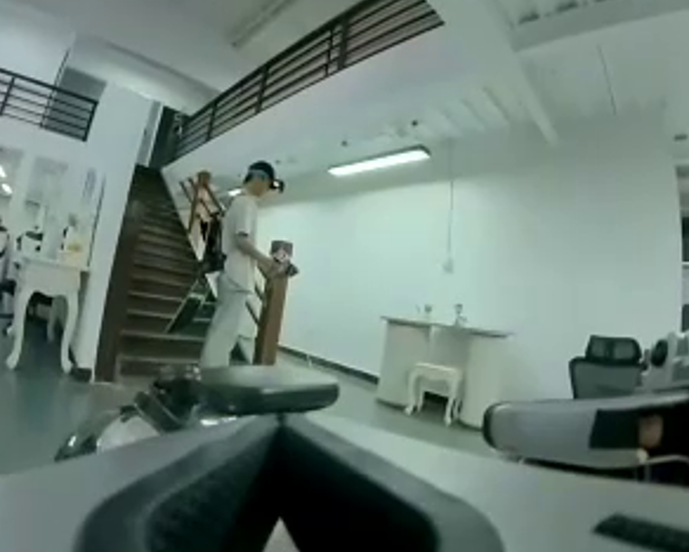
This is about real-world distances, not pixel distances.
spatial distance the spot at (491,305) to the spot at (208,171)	4.0 m.
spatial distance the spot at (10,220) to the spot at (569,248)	7.0 m.
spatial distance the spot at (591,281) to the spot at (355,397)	2.2 m.
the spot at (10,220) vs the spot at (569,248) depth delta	1.2 m.
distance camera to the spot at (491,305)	3.1 m.
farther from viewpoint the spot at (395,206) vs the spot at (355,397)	The spot at (395,206).
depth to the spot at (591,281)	2.6 m.
